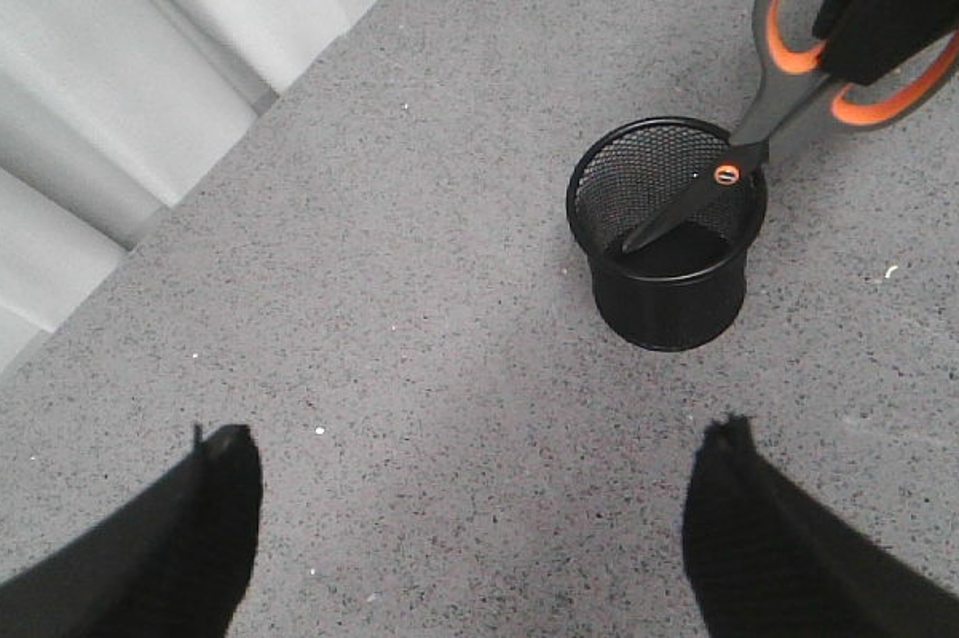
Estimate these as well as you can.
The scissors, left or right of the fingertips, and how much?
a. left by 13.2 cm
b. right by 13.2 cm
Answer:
b
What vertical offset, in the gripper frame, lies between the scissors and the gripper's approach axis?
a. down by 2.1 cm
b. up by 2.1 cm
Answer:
b
